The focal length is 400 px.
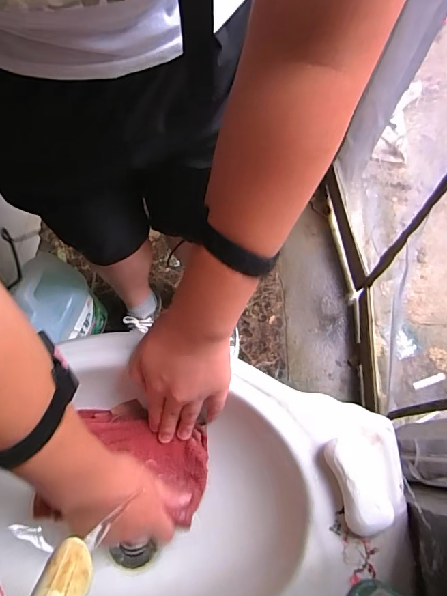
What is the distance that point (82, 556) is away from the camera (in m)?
0.214

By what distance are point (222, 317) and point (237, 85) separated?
19.2cm

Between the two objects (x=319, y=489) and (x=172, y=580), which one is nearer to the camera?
(x=319, y=489)

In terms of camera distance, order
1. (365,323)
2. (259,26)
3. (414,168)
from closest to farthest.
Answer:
(259,26), (365,323), (414,168)

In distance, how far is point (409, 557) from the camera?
1.325 feet

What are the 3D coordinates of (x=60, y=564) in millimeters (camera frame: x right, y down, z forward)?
(-82, 135, 207)

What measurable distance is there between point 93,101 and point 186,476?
18.05 inches

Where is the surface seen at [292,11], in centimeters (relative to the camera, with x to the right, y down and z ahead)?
(4.2, -17.4, 24.2)

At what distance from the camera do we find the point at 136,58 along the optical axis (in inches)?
16.08

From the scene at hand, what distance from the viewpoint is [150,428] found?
50.4cm

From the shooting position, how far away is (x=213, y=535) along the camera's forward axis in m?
0.481

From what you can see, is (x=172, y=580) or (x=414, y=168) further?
(x=414, y=168)

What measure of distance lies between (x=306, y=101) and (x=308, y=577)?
0.424 m

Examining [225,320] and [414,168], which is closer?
[225,320]

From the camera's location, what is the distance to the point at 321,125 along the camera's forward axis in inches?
10.65

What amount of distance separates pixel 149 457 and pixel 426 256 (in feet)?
3.982

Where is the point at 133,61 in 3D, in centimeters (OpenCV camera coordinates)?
(-9.3, -24.4, 41.0)

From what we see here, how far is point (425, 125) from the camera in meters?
1.552

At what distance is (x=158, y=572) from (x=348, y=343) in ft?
2.833

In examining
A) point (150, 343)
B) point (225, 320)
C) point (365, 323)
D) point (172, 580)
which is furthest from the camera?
point (365, 323)

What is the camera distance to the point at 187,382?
1.371 feet

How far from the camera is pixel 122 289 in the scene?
3.309ft

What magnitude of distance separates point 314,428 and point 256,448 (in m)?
0.088
